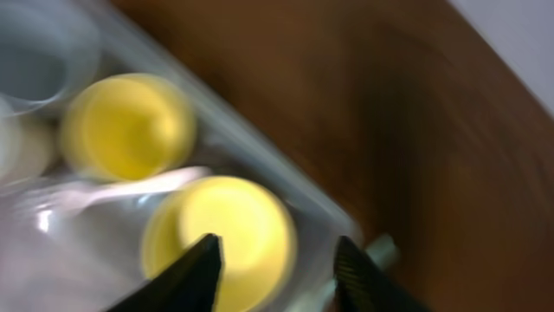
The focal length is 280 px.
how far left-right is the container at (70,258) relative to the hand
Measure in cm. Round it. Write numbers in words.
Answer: Twenty centimetres left.
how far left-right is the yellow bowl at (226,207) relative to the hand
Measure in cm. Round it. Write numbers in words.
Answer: Five centimetres left.
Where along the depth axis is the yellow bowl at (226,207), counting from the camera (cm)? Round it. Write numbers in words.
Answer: Twenty-seven centimetres.
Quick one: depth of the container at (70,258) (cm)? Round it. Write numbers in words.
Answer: Twenty-seven centimetres.
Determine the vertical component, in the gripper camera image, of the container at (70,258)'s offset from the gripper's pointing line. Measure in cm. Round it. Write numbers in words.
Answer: Thirteen centimetres down.
